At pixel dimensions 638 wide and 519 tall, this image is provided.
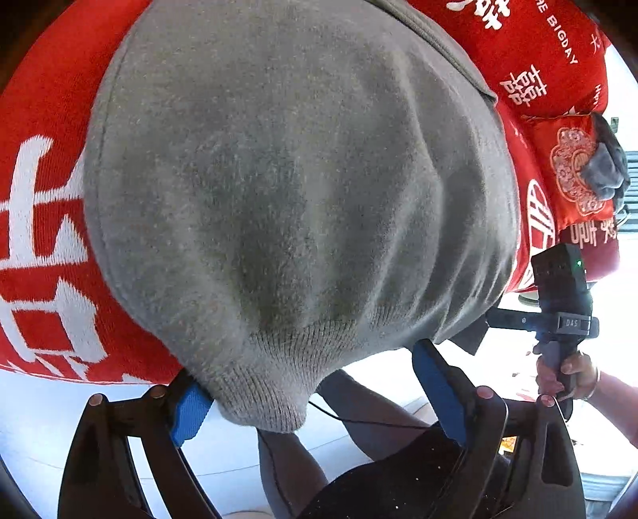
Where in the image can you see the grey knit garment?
(287, 192)

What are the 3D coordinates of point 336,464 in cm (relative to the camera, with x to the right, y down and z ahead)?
(7.7, 87.6, 87.7)

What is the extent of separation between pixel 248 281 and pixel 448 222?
0.097 m

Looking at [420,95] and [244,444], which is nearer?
[420,95]

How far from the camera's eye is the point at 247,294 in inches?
3.42

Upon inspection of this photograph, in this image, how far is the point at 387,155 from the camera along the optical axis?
0.117m

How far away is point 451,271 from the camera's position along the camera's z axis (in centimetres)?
11.4

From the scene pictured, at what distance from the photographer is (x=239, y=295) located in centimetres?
8.6

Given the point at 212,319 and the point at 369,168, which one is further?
the point at 369,168

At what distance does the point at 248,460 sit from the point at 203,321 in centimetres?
98.8

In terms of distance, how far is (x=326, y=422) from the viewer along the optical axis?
852 millimetres

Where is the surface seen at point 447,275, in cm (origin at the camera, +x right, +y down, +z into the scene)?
(6.6, 0.2, 11.5)

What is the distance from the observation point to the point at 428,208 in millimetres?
100

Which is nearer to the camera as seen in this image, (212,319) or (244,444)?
(212,319)

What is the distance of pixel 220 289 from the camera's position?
0.080 meters

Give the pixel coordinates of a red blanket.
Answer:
[48,168]

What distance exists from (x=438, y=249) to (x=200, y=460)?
994 millimetres

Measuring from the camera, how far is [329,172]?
11.4 cm

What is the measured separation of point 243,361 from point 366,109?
5.21 inches
